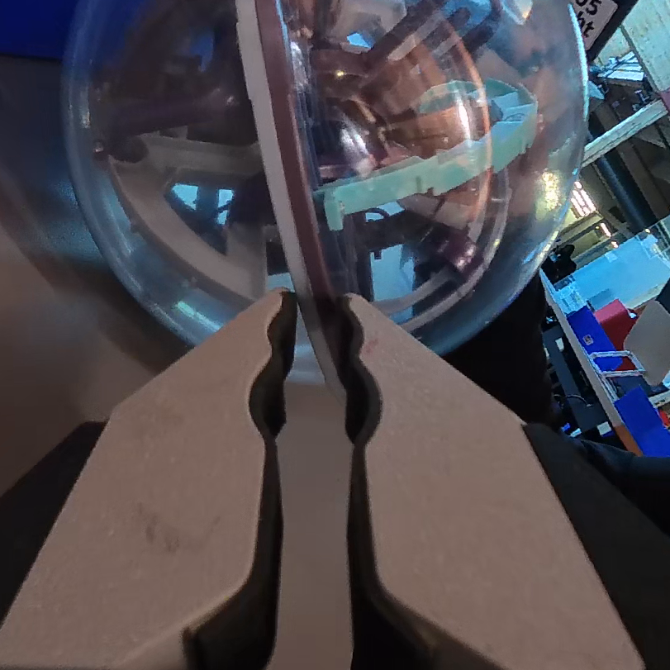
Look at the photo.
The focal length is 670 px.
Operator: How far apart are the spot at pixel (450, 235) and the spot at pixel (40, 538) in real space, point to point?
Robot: It comes to 111 mm.
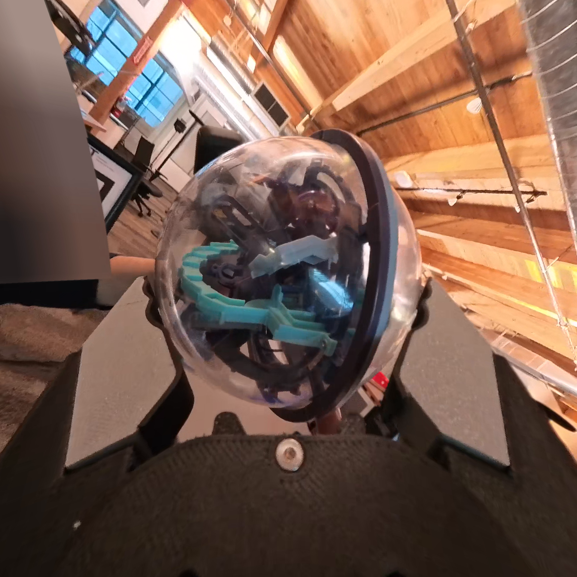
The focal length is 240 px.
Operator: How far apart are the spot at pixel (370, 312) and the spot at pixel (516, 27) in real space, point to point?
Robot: It comes to 2957 mm.
